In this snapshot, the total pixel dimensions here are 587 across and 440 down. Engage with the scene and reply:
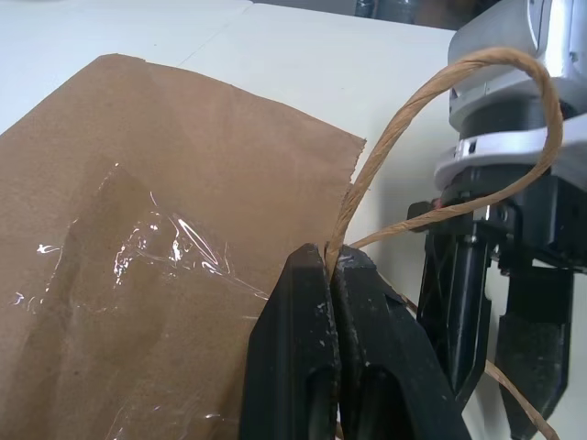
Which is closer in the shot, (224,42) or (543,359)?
(543,359)

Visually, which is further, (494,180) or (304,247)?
(494,180)

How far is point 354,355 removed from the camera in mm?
59

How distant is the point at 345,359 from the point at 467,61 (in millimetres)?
61

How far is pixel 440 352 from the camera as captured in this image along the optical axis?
0.123m

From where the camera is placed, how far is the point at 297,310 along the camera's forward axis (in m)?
0.065

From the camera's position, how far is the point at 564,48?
0.132 meters

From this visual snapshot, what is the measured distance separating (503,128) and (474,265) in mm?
58

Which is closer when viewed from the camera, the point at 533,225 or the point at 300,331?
the point at 300,331

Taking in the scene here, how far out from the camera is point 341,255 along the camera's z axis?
0.080 metres

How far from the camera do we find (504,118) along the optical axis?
0.465ft

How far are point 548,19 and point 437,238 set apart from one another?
3.65 inches

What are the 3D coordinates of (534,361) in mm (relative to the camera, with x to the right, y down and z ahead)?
(94, 54, 141)

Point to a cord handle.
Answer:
(421,95)

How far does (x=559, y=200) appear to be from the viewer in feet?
0.427

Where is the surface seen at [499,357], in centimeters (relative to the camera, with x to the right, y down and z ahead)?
(8.6, 5.6, 15.1)

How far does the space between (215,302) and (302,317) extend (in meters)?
0.056

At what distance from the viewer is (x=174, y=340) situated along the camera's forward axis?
104 millimetres
